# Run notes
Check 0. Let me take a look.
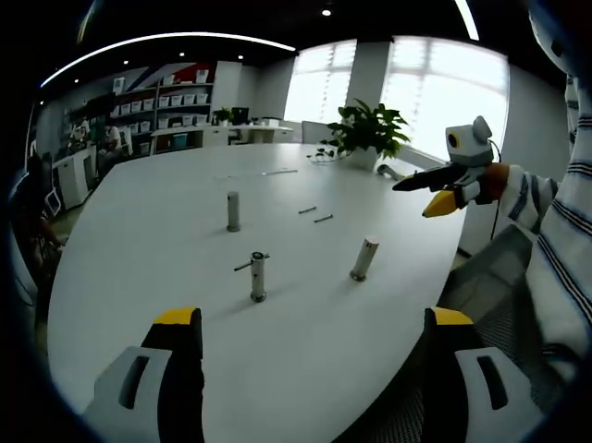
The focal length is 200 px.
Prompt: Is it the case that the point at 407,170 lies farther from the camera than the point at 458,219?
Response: yes

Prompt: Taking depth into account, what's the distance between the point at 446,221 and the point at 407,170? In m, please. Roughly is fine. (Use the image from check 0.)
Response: approximately 0.9 m

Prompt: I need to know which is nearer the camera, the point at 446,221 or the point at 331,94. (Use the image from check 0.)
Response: the point at 446,221

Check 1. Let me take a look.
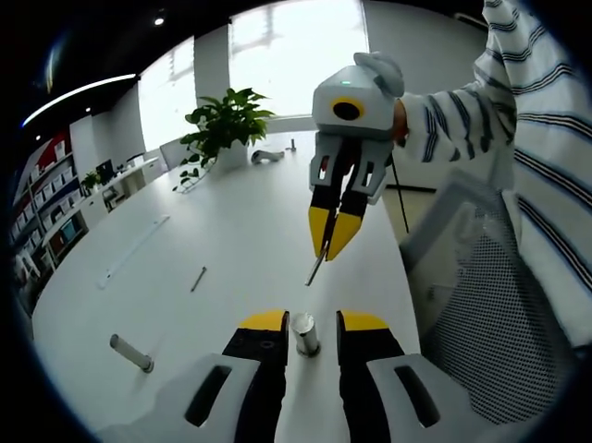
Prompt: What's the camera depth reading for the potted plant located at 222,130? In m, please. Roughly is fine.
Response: approximately 0.7 m

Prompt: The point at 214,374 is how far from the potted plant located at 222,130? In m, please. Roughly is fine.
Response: approximately 0.8 m

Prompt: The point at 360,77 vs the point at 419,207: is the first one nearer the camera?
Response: yes

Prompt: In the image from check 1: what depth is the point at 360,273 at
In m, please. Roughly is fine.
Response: approximately 0.3 m

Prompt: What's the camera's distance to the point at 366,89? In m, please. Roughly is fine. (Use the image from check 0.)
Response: approximately 2.3 m

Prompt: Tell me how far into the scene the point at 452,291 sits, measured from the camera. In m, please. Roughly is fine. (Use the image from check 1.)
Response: approximately 0.2 m

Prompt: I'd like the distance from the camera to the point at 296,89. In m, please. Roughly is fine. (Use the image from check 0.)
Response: approximately 3.5 m

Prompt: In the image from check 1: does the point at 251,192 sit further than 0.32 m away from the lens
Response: yes

